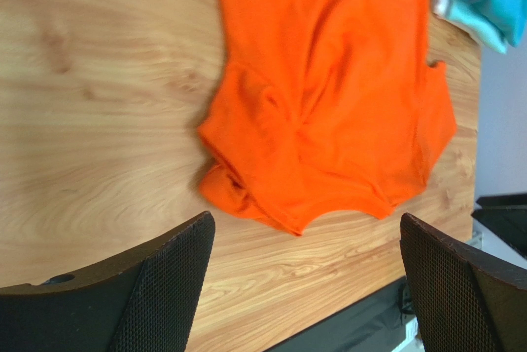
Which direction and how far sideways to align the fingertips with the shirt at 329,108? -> Right by 0.9 in.
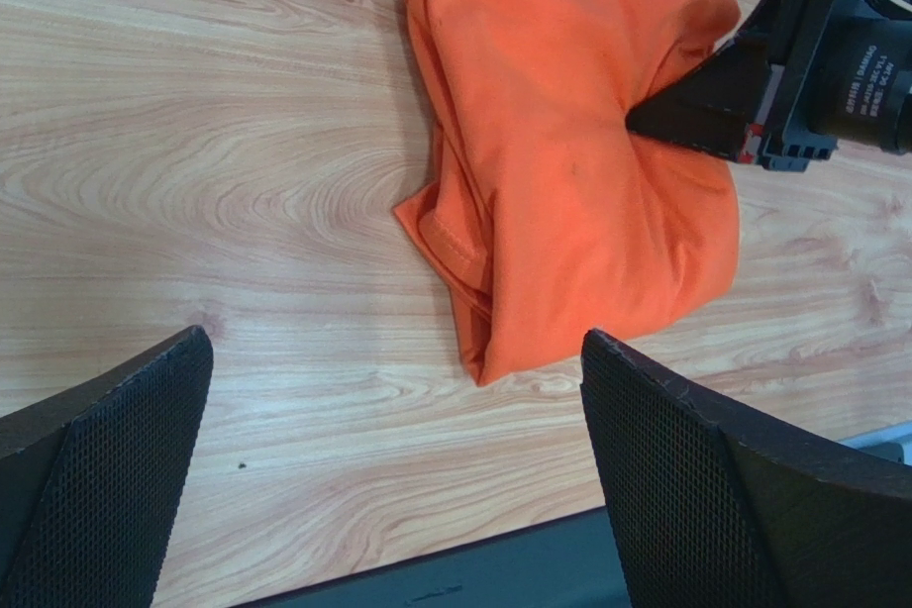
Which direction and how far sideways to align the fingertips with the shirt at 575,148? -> Right by 3.7 in.
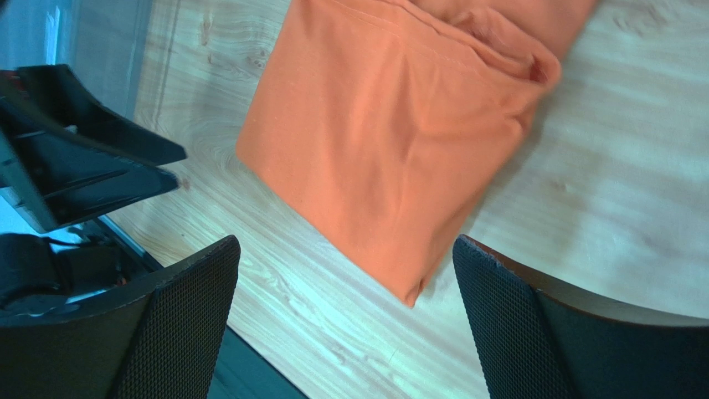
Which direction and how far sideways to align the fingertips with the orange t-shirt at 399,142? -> Right by 1.4 in.
